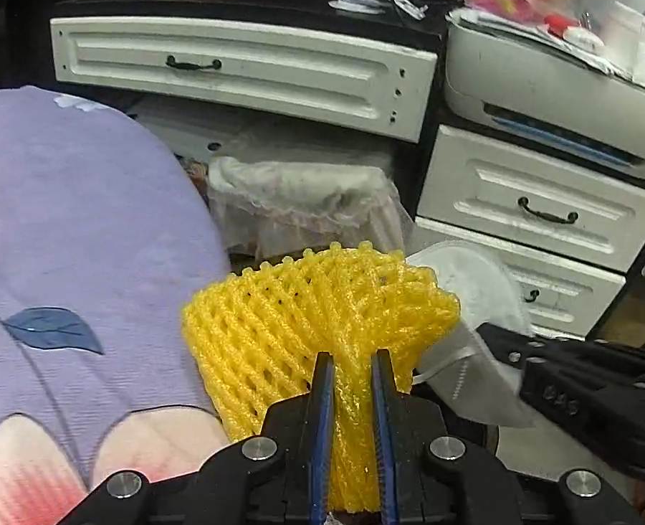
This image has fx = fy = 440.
pixel (416, 113) or the printer nearer camera: The printer
the purple flowered tablecloth at (80, 216) camera distance: 23.5 cm
pixel (418, 214) to pixel (35, 461) straight line: 69.0 cm
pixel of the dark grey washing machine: Dark grey washing machine not found
pixel (514, 204) vs pixel (193, 442) nearer: Pixel (193, 442)
